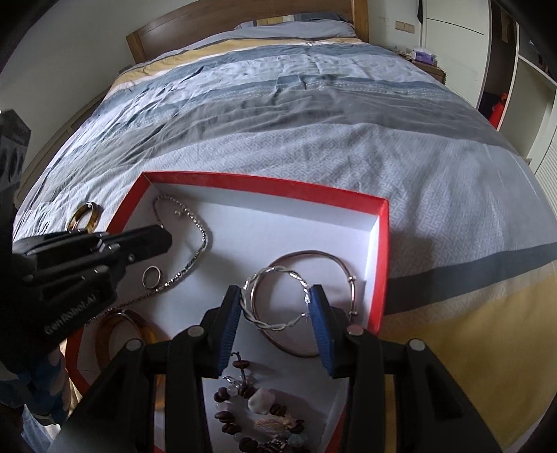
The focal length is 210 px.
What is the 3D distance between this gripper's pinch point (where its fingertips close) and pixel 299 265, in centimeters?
2.5

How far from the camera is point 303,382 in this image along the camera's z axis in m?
0.10

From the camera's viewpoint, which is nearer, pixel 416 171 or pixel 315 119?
pixel 416 171

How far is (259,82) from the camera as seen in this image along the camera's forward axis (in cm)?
37.4

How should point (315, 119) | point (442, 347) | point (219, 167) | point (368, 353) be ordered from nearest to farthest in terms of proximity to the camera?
point (368, 353)
point (442, 347)
point (219, 167)
point (315, 119)

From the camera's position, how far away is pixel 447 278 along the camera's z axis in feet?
0.36

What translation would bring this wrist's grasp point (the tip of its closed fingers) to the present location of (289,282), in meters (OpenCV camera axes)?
(0.008, -0.005, 0.008)

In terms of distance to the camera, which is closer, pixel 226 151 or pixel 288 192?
pixel 288 192

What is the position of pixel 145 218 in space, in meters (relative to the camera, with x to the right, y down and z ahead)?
(-0.126, -0.016, 0.179)

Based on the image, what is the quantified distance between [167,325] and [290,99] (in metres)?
0.34

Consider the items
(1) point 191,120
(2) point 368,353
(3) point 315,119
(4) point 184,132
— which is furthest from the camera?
(1) point 191,120

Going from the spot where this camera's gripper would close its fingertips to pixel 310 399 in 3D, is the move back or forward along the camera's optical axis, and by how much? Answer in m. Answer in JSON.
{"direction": "back", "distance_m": 0.031}

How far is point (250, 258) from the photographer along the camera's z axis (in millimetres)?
150

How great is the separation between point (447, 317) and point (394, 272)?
0.05 metres

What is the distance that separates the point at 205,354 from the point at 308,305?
2.92 inches

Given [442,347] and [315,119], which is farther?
[315,119]

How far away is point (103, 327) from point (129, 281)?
0.05 meters

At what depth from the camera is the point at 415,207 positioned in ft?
0.48

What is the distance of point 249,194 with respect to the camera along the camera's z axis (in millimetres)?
153

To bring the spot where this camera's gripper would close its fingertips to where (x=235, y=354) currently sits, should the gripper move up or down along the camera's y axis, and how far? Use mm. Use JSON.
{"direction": "down", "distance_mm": 40}

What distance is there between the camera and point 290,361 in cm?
11.3

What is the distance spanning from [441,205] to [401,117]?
0.17m

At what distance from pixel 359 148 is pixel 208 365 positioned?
0.710 feet

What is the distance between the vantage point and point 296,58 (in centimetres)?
48.8

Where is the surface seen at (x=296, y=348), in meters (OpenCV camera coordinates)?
(0.012, 0.069, 0.117)

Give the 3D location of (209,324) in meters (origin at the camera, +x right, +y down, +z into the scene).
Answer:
(-0.029, 0.039, 0.084)

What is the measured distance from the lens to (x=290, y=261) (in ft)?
0.47
